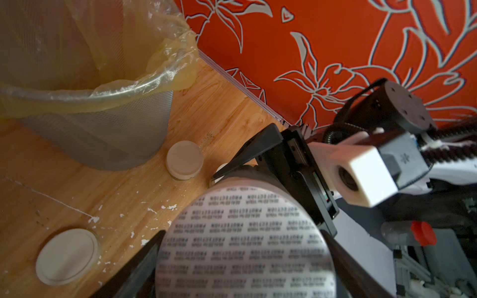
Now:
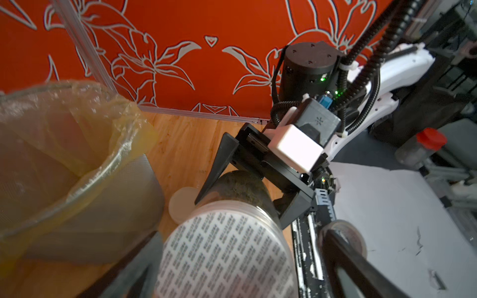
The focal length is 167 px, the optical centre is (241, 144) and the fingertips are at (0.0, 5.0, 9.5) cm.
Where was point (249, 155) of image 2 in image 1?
[281, 159]
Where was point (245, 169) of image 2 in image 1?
[270, 170]
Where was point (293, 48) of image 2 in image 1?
[391, 85]
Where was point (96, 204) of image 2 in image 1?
[112, 112]
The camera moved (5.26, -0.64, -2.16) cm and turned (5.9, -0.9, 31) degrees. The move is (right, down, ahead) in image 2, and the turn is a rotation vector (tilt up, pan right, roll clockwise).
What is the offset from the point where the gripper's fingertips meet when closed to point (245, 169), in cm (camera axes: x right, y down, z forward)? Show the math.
Match in image 1: (270, 170)
Lens distortion: small
Without the rotation = (270, 170) rotated by (-5.9, 0.9, -31) degrees = (287, 167)
Parallax in x = 287 - 245 = 42 px
Pixels from centre = 287 - 241 = 46 px
Depth = (focal length * move right - pixels from centre * move ahead) / parallax = (167 * 5.26 - 46 * (-2.16)) / 42 = (878.42 - (-99.36)) / 42 = 977.78 / 42 = 23.3 cm
Right of the camera ≈ 0.6 cm
Down from the camera ≈ 3.3 cm
From the fingertips = (right, down, depth) - fingertips = (0.6, 3.3, 23.3) - (0.0, 5.0, 9.5) = (0.6, -1.7, 13.8) cm
Between the fingers? no
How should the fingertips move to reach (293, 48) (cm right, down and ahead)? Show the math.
Match in image 1: (391, 85)
Lens distortion: small
Without the rotation = (391, 85) rotated by (-5.9, 0.9, -31) degrees = (342, 37)
Parallax in x = 342 - 293 = 49 px
Pixels from centre = 342 - 241 = 101 px
Depth = (focal length * move right - pixels from centre * move ahead) / parallax = (167 * 5.26 - 101 * (-2.16)) / 49 = (878.42 - (-218.16)) / 49 = 1096.58 / 49 = 22.4 cm
Right of the camera ≈ 6.9 cm
Down from the camera ≈ -12.0 cm
From the fingertips = (right, down, depth) - fingertips = (6.9, -12.0, 22.4) - (0.0, 5.0, 9.5) = (6.9, -17.0, 12.9) cm
Between the fingers? no
